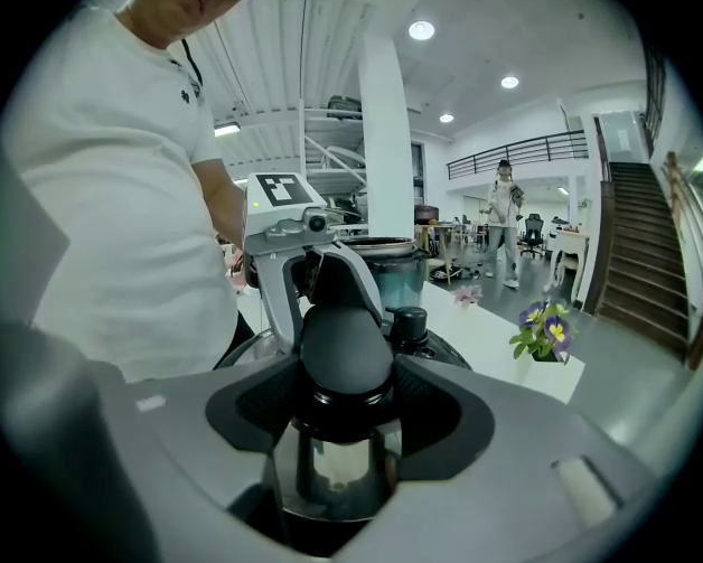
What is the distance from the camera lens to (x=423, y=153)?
550.4 centimetres

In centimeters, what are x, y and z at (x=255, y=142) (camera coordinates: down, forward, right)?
(-277.3, 251.8, -192.2)

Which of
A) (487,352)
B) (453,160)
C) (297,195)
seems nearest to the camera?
(297,195)

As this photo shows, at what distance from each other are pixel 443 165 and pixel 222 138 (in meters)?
7.87

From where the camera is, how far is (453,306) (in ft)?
1.65

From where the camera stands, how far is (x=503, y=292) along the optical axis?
1.72 metres

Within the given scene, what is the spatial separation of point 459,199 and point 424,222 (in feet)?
22.87

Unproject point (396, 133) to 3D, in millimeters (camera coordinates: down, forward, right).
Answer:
(-965, 871, 301)

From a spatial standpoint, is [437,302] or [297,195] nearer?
[297,195]

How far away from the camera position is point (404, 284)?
11.62 inches

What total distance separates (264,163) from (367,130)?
4.03 meters

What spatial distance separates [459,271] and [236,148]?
466.3 centimetres

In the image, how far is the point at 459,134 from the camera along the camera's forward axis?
4.96 m

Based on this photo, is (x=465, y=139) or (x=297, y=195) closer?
(x=297, y=195)

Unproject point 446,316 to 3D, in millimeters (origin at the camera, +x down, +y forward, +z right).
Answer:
(102, 453, 274)

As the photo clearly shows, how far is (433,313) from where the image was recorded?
1.538 feet

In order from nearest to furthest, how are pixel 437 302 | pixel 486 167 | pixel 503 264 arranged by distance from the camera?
1. pixel 437 302
2. pixel 503 264
3. pixel 486 167

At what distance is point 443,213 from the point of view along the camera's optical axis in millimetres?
6539

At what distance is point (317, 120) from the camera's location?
948 millimetres

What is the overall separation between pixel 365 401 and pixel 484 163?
7.97 m

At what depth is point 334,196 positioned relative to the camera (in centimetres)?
202.8

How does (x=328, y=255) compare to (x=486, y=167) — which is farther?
(x=486, y=167)

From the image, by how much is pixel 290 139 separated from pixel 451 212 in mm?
6957
